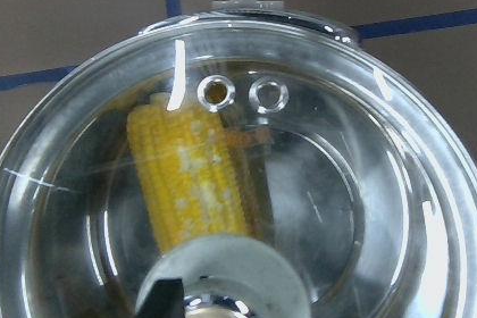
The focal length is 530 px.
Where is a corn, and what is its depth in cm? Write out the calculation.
Pixel: (180, 149)
Edge pixels: (140, 181), (231, 156)
Size in pixels = sqrt((231 - 140)^2 + (181 - 156)^2) = 94 px
Physical size: about 5.0 cm
Distance = focal length * physical size / size in pixels = 530 * 5.0 / 94 = 28.2 cm
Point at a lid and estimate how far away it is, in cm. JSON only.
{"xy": [237, 123], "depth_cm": 30.2}
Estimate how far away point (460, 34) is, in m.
0.36
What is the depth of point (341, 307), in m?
0.33
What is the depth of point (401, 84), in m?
0.24
